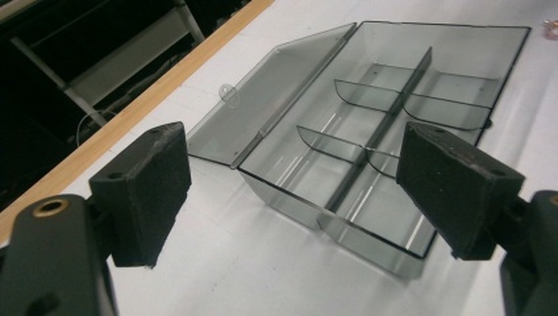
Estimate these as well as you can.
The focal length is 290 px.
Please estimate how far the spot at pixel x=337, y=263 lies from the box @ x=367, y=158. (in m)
roughly 0.076 m

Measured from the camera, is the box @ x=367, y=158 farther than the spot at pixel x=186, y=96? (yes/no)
No

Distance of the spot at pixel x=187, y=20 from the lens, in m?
Around 1.658 m.

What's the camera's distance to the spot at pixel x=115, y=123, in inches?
Depth: 16.1 in.

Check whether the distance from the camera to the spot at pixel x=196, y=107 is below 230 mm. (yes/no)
No

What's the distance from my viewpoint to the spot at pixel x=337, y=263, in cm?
17.8 cm or so.

